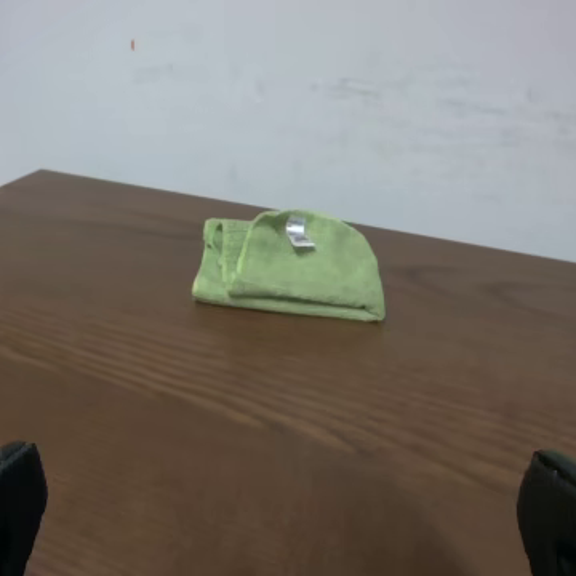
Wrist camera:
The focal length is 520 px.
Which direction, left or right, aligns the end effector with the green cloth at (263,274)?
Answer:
Left.
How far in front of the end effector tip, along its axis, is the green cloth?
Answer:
About 33.5 centimetres.
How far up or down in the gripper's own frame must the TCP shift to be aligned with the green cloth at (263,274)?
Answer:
Down: 11.3 centimetres.
